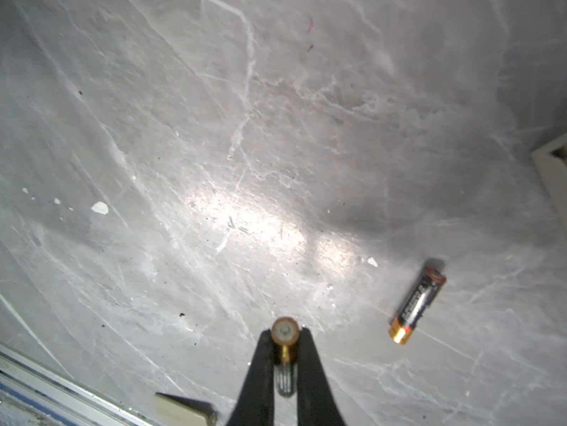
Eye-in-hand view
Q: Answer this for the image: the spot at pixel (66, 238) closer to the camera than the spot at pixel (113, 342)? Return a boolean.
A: true
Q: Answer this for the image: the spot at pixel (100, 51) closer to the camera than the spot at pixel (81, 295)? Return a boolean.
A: true
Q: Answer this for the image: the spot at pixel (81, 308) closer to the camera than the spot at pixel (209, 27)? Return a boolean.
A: false
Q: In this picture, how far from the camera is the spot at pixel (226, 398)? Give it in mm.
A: 197 mm
